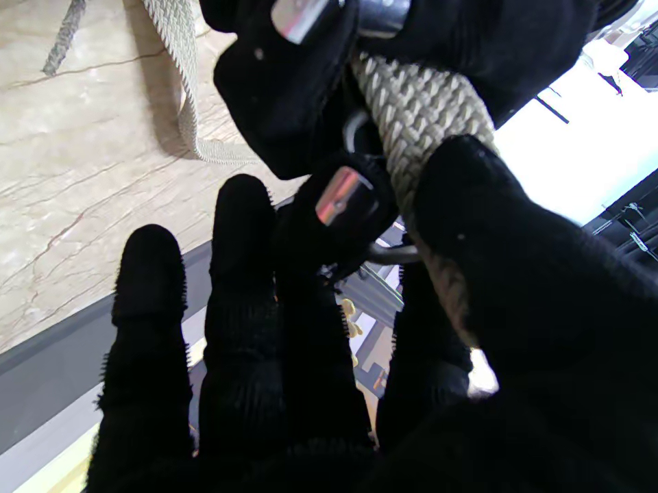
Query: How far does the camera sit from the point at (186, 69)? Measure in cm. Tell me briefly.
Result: I'd estimate 26.0 centimetres.
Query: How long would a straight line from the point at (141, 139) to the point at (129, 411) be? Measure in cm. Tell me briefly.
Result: Estimated: 25.8 centimetres.
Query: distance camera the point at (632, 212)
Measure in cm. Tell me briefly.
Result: About 350.7 centimetres from the camera.
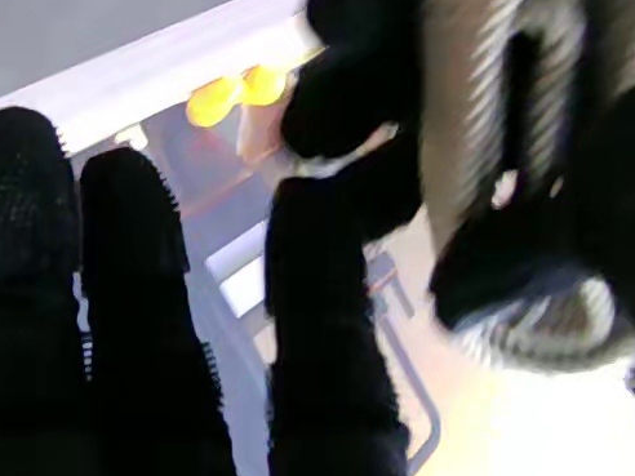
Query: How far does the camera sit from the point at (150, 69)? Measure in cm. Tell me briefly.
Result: I'd estimate 47.6 centimetres.
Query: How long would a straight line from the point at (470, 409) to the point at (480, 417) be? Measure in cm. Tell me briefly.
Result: Estimated: 1.3 centimetres.
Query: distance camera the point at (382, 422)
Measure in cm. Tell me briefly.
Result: About 12.4 centimetres from the camera.
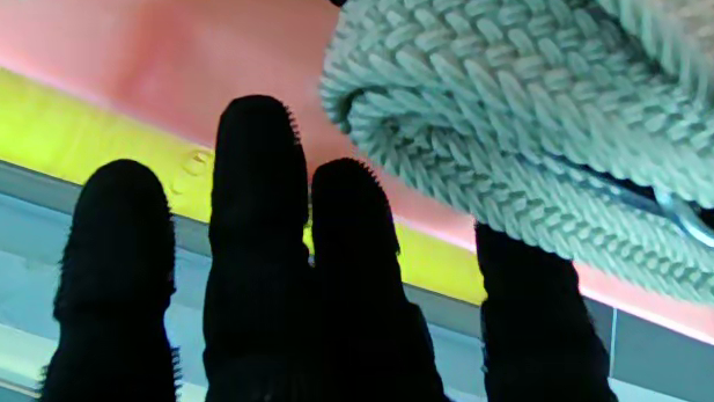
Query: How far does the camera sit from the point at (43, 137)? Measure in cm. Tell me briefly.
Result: I'd estimate 41.0 centimetres.
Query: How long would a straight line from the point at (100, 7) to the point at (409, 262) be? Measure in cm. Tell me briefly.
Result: Estimated: 29.4 centimetres.
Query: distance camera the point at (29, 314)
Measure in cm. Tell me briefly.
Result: About 38.0 centimetres from the camera.
